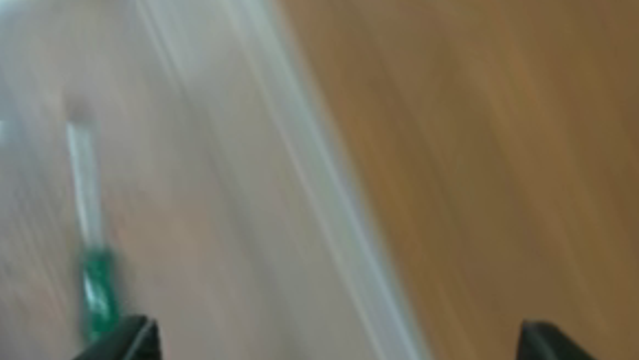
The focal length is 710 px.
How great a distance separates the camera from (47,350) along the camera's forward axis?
283 millimetres

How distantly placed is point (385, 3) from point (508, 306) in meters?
0.16

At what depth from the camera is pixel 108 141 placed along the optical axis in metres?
0.30

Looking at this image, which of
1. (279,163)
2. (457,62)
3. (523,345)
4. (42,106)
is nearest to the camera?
(523,345)

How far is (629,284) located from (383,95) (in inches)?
6.48

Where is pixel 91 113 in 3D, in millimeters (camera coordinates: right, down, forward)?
(-95, -28, 299)

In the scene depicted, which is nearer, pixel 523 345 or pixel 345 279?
pixel 523 345

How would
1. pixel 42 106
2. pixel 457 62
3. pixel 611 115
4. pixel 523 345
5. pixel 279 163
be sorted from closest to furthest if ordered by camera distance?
1. pixel 523 345
2. pixel 42 106
3. pixel 279 163
4. pixel 457 62
5. pixel 611 115

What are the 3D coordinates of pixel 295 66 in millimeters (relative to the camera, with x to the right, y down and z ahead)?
(-11, -54, 332)

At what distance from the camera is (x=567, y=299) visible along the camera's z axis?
362mm

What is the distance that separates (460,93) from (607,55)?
102mm

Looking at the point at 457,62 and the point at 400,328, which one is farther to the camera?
the point at 457,62

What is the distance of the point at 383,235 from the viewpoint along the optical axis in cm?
33.4

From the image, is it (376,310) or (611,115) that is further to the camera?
(611,115)

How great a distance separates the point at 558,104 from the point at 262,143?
0.17m

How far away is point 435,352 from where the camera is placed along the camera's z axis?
0.34m

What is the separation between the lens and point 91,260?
0.958ft

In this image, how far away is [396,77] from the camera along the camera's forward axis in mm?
349

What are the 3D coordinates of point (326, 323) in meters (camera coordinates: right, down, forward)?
(0.003, 0.062, 0.320)

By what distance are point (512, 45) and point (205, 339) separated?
8.50 inches

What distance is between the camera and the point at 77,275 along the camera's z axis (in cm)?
28.9

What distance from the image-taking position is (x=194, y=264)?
0.30 m

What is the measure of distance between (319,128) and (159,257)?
0.300 feet
